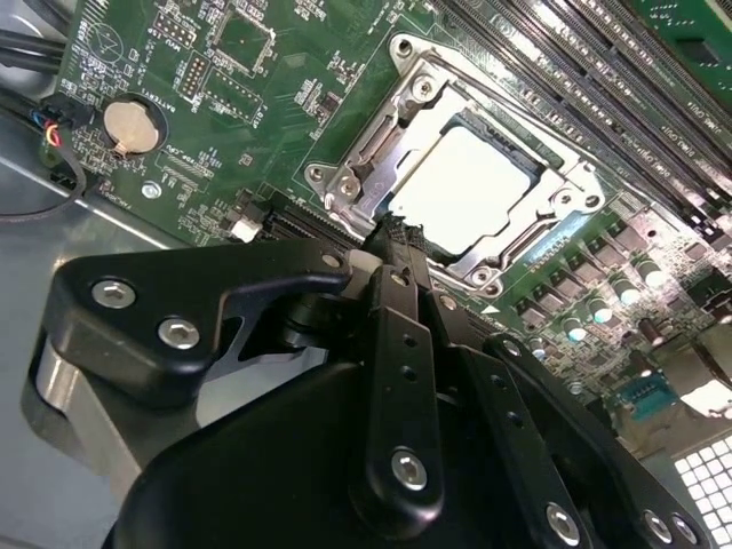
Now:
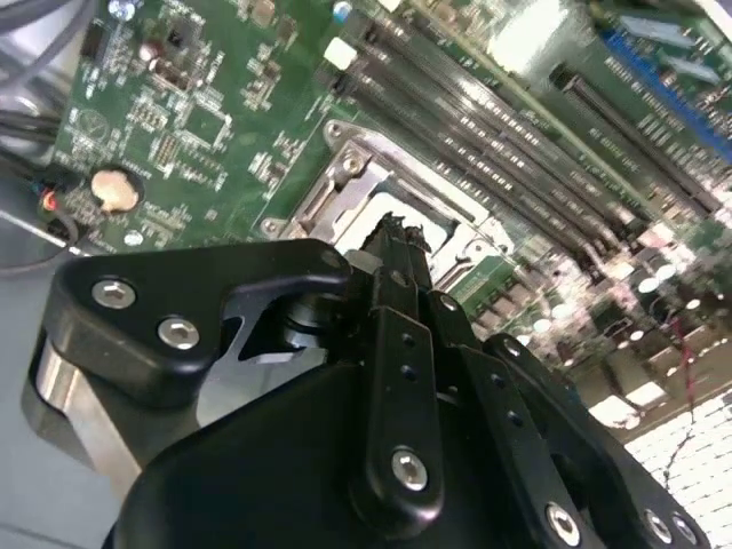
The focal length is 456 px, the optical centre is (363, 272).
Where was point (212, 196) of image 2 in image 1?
[247, 135]
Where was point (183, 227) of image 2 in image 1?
[211, 175]
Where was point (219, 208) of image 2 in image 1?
[255, 151]
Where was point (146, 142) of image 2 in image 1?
[171, 66]
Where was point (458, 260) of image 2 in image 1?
[538, 215]
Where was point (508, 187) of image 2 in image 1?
[608, 122]
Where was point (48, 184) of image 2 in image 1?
[51, 115]
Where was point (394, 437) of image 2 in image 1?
on the gripper
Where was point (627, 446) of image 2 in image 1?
[728, 439]
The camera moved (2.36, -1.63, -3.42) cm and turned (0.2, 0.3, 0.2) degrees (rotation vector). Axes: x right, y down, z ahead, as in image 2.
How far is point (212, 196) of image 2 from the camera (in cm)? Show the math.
Match in image 1: (247, 135)
Lens distortion: small
With the camera's turn undone = (247, 135) rotated by (-0.2, -0.3, -0.2) degrees = (244, 137)
Disparity in y = 137 - 196 = -59 px
Pixels from centre = 137 - 272 = -135 px
Depth = (focal length * move down - pixels from centre * move ahead) / disparity = (456 * (-1.63) - (-135) * (-3.42)) / (-59) = (-743.28 - 461.7) / (-59) = -1204.98 / (-59) = 20.4 cm
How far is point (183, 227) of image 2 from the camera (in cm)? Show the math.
Match in image 1: (211, 175)
Lens distortion: small
With the camera's turn undone = (211, 175) rotated by (-0.2, -0.3, -0.2) degrees = (208, 177)
Disparity in y = 177 - 227 = -50 px
Pixels from centre = 177 - 272 = -95 px
Depth = (focal length * move down - pixels from centre * move ahead) / disparity = (456 * (-1.63) - (-95) * (-3.42)) / (-50) = (-743.28 - 324.9) / (-50) = -1068.18 / (-50) = 21.4 cm
